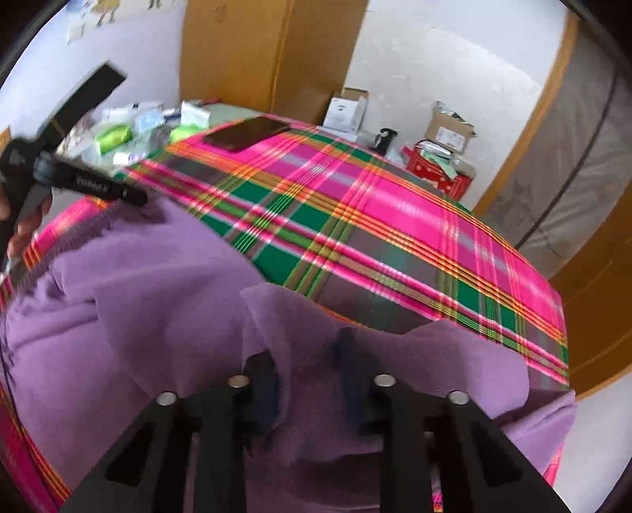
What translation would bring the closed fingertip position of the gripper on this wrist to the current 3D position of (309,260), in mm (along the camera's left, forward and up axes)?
(7, 96, 46)

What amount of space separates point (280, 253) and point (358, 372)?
0.157 metres

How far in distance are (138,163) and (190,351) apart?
31.4 cm

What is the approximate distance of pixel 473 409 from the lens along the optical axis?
0.182 feet

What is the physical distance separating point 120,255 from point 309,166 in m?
0.269

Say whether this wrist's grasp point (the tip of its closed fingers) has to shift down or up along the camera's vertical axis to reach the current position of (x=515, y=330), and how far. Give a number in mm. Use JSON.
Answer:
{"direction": "down", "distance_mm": 41}

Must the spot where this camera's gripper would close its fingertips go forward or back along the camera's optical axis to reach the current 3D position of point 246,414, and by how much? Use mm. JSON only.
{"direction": "back", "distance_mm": 64}

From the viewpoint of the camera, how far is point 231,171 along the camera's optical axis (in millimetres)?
285

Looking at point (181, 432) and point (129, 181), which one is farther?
point (129, 181)

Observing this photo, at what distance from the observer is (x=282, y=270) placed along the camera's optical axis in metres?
0.213

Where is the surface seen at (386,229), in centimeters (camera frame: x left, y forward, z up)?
(-8.3, 27.7, 4.9)

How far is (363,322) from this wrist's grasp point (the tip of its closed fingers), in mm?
80

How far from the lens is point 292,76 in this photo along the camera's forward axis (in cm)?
77.8

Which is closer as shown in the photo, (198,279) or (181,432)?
(181,432)

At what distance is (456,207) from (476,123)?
2.993ft

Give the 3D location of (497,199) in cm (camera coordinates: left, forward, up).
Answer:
(-111.8, 114.2, 43.7)

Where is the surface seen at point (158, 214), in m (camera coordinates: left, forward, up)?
(0.159, 0.205, 0.057)

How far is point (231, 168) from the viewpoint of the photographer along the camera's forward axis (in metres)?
0.290

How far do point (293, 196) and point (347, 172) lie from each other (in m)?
0.114

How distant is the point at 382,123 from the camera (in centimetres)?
110.9

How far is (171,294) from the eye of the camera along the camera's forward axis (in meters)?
0.136

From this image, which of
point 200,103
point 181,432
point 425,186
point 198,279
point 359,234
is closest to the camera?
point 181,432

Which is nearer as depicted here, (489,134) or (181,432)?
(181,432)

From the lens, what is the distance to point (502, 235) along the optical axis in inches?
48.86

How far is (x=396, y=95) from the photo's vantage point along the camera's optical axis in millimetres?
965

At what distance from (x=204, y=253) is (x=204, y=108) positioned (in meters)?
0.946

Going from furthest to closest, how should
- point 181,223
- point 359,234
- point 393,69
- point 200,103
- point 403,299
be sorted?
point 393,69, point 200,103, point 359,234, point 403,299, point 181,223
